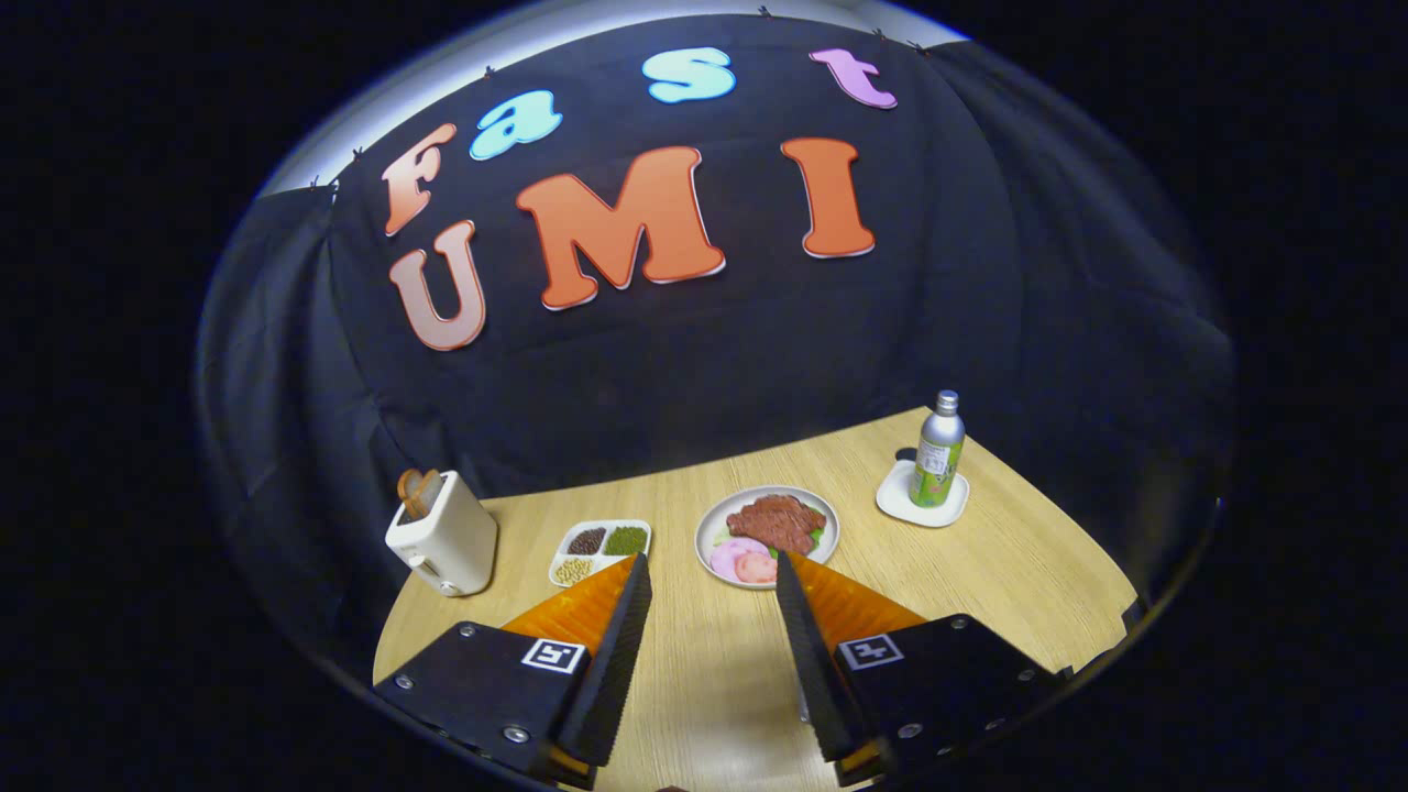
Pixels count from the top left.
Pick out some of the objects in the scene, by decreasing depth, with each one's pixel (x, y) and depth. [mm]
- orange letter: [437, 332]; 643 mm
- orange letter: [837, 230]; 570 mm
- orange letter: [657, 199]; 536 mm
- round plate: [713, 521]; 536 mm
- white divided dish: [892, 494]; 512 mm
- cooked meat: [778, 521]; 485 mm
- green bottle: [943, 435]; 415 mm
- white toaster: [452, 548]; 409 mm

